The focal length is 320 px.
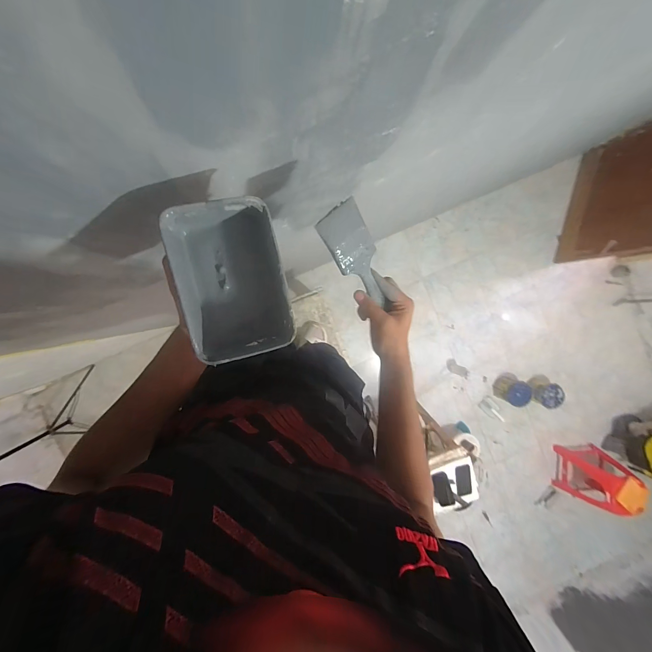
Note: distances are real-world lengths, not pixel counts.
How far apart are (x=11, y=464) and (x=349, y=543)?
6.672 feet

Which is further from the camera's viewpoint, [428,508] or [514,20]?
[428,508]

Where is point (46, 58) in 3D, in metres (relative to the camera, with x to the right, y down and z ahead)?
(-0.153, -0.146, 0.175)

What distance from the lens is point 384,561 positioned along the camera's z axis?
233 millimetres

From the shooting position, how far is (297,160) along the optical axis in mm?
452

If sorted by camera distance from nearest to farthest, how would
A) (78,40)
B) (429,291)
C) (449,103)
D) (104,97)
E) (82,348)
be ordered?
(78,40)
(104,97)
(449,103)
(82,348)
(429,291)

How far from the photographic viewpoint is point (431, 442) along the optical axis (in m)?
2.207

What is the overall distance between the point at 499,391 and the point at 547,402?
1.073 ft

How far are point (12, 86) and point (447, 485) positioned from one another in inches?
74.09

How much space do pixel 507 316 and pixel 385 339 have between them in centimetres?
231.9

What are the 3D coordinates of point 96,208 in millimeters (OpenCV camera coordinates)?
(-247, -126, 345)

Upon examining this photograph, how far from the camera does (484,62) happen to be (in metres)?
0.402

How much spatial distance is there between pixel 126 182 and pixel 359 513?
37.8cm

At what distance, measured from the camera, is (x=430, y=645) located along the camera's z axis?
205 millimetres

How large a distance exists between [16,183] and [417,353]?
2.365 m

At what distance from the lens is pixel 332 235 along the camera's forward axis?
41.6 centimetres

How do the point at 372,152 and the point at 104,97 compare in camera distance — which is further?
the point at 372,152

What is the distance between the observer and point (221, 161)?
36.3 centimetres

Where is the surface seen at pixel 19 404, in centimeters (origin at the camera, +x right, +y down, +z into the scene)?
(-197.1, 50.6, 205.7)

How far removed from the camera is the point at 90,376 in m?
2.077

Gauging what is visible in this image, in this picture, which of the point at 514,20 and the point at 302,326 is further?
the point at 302,326

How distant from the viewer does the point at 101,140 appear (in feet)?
0.826

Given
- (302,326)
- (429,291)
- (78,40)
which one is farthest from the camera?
(429,291)
